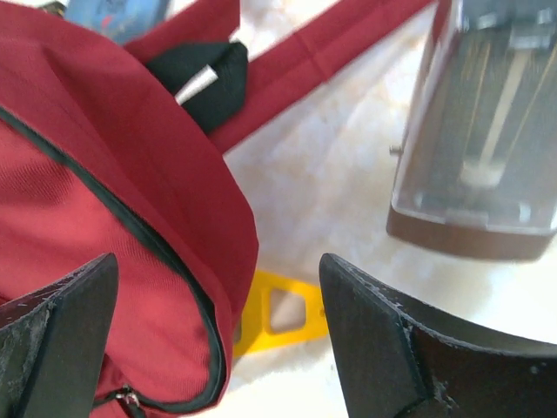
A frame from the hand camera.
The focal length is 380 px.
Distance from the jaw tips to the bag at [43, 165] along the approach axis (meters)? Reply in plain English. -> For the fingertips to be even with the bag at [43, 165], the arm must advance 0.035 meters.
Tell me whether the brown metronome at [501, 131] is left or right of the end effector. Reply in plain English. -> To line up with the brown metronome at [501, 131], the gripper must shift right.
How far apart sideways are the gripper tips and the bag at [43, 165], and in what direction (meters)? Reply in plain English. -> In the left-right direction, the bag at [43, 165] is displaced from the claw by 0.074 meters to the left.
Please tell me the depth of the brown metronome at [501, 131] as seen from the camera. Use meters. Reply in plain English. -> In camera coordinates, the brown metronome at [501, 131] has a depth of 0.132 meters.
